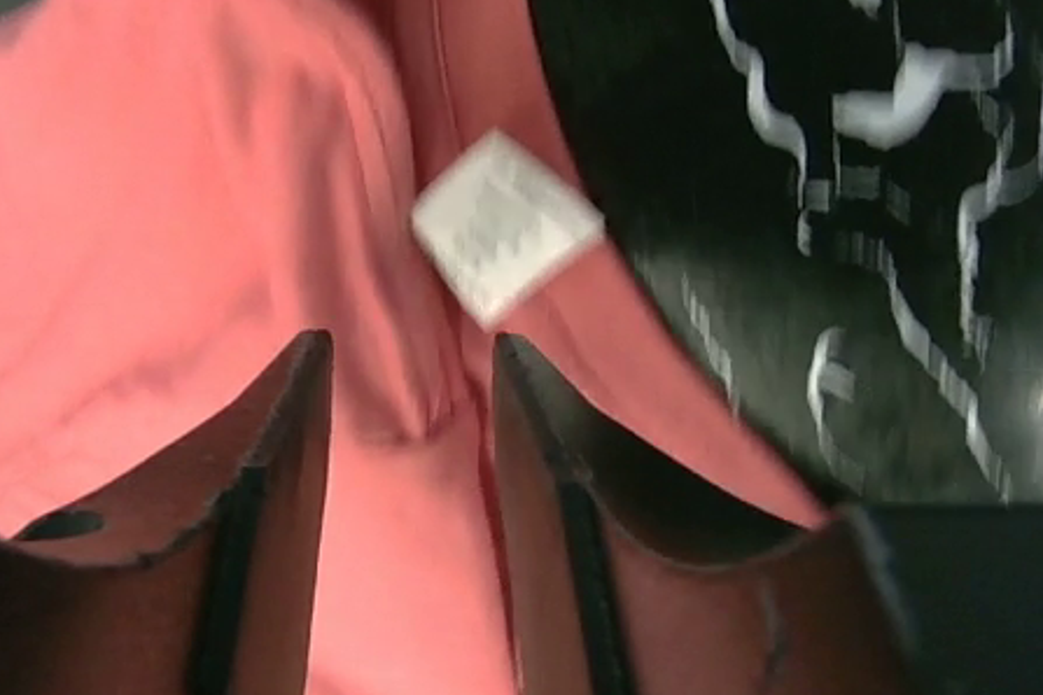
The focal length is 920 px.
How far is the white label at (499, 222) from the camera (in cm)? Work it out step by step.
Real size ≈ 2.8 cm
Edge pixels: (451, 165), (547, 279)
Size in the image = √((547 − 451)² + (279 − 165)²) = 149 px
Depth = focal length × real size ÷ size in the image = 920 × 2.8 ÷ 149 = 17.3 cm
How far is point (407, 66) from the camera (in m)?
0.166
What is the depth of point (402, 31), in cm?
16.5
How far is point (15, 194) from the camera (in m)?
0.242
